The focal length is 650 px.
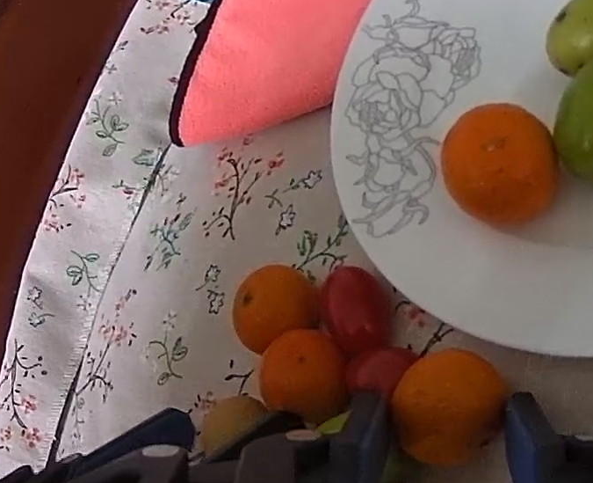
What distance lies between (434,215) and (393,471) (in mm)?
77

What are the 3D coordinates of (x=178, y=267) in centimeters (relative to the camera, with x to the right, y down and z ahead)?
(-5.7, 1.2, 31.2)

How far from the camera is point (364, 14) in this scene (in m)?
0.251

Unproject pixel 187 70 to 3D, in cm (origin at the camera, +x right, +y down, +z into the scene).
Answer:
(-5.6, -8.3, 31.6)

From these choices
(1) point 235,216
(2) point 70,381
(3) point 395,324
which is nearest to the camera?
(3) point 395,324

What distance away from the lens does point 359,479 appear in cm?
9.9

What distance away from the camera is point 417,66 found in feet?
0.752

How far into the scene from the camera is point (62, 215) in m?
0.380

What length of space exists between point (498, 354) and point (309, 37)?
0.168 m

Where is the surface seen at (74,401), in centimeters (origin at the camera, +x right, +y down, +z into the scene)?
(-12.9, 8.7, 34.9)

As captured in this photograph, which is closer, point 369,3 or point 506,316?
point 506,316

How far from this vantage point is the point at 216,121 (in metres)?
0.307

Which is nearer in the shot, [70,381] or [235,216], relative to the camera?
[235,216]

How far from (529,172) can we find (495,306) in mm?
36

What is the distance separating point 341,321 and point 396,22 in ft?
0.384

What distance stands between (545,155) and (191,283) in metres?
0.183

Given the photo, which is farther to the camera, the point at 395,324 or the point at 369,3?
the point at 369,3

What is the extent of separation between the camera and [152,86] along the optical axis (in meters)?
0.408

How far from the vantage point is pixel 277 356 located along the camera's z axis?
0.201m

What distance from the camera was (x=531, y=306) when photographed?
160 mm

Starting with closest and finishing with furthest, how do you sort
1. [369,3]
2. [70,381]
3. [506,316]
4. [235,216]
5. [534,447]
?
[534,447] → [506,316] → [369,3] → [235,216] → [70,381]

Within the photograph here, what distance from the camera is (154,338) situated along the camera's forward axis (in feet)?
1.003

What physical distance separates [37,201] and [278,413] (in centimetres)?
26.4
